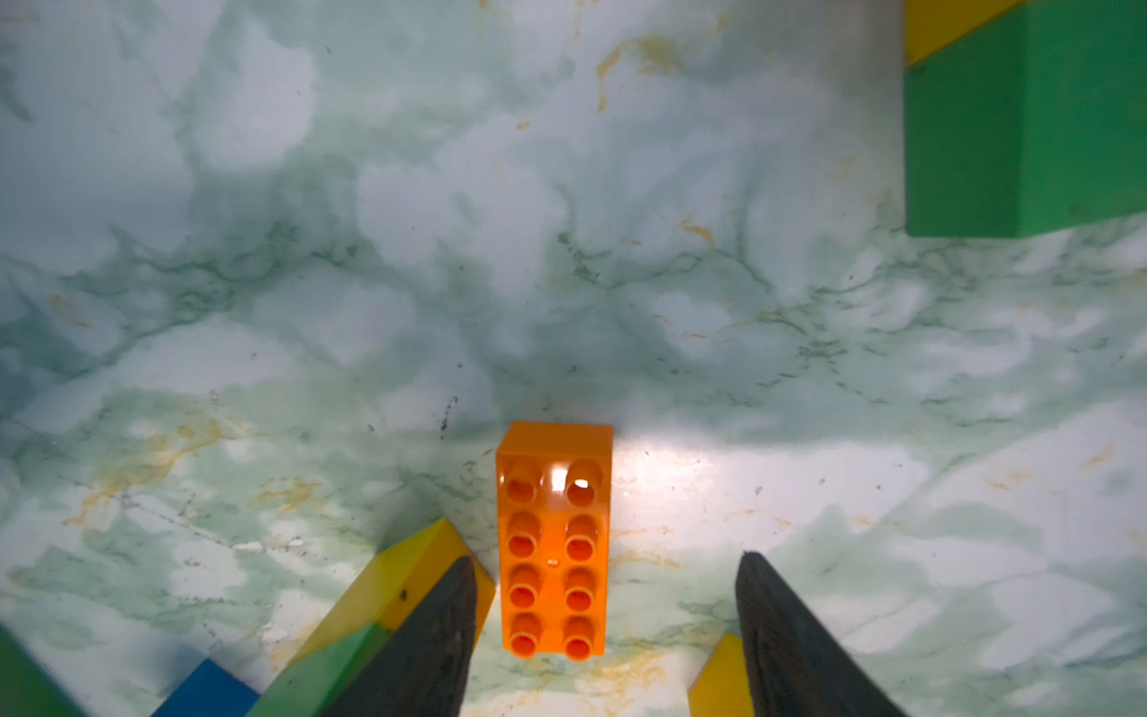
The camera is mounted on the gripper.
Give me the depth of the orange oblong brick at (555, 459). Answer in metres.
0.106 meters, roughly.
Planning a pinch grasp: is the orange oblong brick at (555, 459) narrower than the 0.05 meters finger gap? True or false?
True
